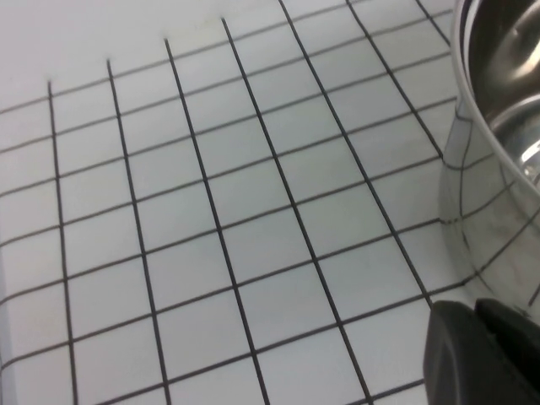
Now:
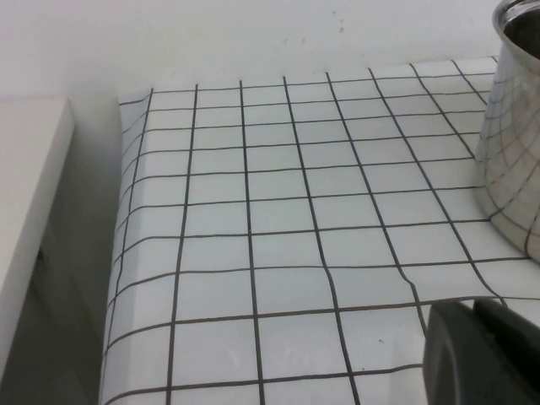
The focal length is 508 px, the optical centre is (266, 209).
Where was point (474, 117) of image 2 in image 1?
[432, 72]
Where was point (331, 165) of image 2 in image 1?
[254, 213]
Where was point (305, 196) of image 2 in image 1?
[228, 284]
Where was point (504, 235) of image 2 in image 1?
hidden
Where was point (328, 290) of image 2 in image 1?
out of view
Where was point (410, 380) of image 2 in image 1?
out of view
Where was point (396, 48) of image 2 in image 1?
out of view
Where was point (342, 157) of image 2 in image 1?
[267, 193]
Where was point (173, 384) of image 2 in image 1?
out of view
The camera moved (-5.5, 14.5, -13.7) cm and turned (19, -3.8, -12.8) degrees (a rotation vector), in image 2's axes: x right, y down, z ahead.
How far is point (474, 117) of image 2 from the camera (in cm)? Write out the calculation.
Same point in image 1: (432, 72)
Lens distortion: small
Without the rotation = (432, 72) rotated by (-19, 3.8, 12.8) degrees = (474, 285)
Disparity in y = 285 - 117 = 168 px
Pixels from centre = 285 - 209 = 76 px
Depth = (focal length · move down - pixels from centre · move ahead) / disparity = (508 · 14.5 - 76 · (-13.7)) / 168 = (7366 - (-1041.2)) / 168 = 8407.2 / 168 = 50.0 cm
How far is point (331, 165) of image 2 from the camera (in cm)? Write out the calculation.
Same point in image 1: (254, 213)
Lens distortion: small
Without the rotation = (254, 213) rotated by (-19, 3.8, 12.8) degrees = (268, 388)
Disparity in y = 388 - 165 = 223 px
Pixels from centre = 388 - 209 = 179 px
Depth = (focal length · move down - pixels from centre · move ahead) / disparity = (508 · 14.5 - 179 · (-13.7)) / 223 = (7366 - (-2452.3)) / 223 = 9818.3 / 223 = 44.0 cm
